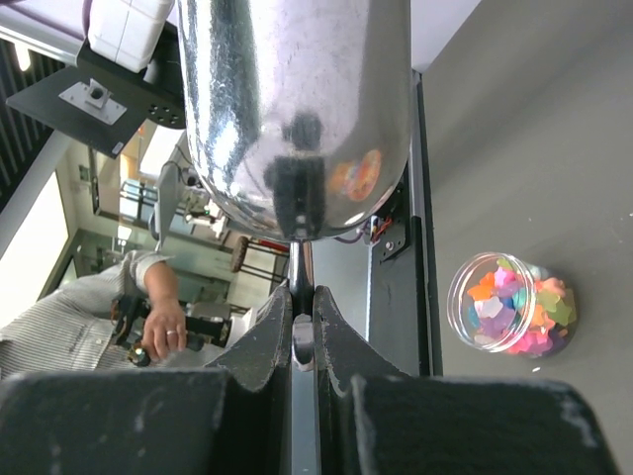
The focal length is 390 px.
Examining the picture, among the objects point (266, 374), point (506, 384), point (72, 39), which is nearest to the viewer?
point (506, 384)

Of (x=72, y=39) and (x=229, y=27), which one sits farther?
(x=72, y=39)

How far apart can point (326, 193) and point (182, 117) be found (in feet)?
1.274

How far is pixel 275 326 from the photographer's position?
10.0 centimetres

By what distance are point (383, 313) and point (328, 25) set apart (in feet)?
1.714

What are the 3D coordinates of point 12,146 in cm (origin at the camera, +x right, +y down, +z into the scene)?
(-301.8, -93.1, 380.0)

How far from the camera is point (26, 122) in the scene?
3881mm

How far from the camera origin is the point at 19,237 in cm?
397.6

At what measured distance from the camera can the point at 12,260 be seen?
3.930 metres

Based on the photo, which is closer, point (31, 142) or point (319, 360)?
point (319, 360)

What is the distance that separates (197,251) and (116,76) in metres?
4.557

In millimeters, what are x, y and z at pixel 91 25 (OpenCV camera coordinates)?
(-209, -200, 355)

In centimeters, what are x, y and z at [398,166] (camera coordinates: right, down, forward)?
(2.4, -2.1, 11.2)

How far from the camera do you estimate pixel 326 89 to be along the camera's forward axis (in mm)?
96

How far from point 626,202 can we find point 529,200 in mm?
94

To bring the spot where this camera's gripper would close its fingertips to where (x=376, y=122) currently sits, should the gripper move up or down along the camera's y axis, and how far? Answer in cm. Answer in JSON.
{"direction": "up", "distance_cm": 5.1}

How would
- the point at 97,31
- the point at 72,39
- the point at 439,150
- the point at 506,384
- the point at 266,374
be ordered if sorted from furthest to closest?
the point at 72,39 > the point at 439,150 > the point at 97,31 > the point at 266,374 > the point at 506,384

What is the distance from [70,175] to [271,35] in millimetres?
5165

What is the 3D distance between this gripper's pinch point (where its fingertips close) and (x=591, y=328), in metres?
0.262

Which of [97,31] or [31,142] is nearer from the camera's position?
[97,31]

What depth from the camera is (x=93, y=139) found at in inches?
32.56

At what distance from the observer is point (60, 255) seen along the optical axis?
15.202 ft

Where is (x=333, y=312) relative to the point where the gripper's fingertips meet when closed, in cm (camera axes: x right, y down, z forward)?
(0.9, 0.0, -3.7)

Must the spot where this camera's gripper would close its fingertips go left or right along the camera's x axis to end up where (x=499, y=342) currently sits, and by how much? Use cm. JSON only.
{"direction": "right", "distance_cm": 15.2}

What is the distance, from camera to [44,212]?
14.009 ft

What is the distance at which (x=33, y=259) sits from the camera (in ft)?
13.812

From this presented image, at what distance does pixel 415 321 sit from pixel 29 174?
4827 mm
